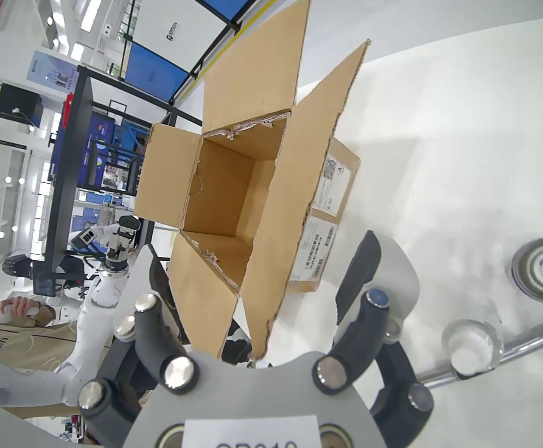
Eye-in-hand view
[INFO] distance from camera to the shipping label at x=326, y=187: 11.5 inches.
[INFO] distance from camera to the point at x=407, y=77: 11.0 inches.
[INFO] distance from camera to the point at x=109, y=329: 24.0 inches.
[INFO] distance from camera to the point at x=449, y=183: 9.1 inches.
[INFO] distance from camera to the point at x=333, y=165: 11.3 inches.
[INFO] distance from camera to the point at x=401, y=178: 10.8 inches.
